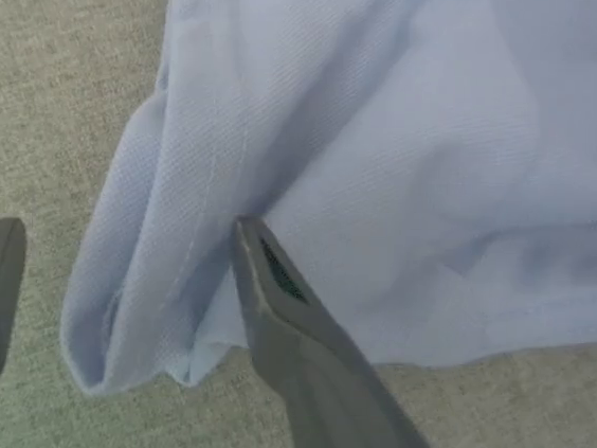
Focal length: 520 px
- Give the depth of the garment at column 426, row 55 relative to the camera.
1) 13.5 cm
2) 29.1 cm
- 1
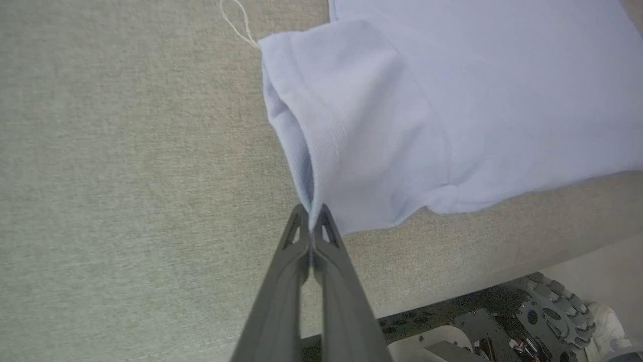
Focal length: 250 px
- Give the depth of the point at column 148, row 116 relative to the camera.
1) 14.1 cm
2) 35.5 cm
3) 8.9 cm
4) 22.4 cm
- 1
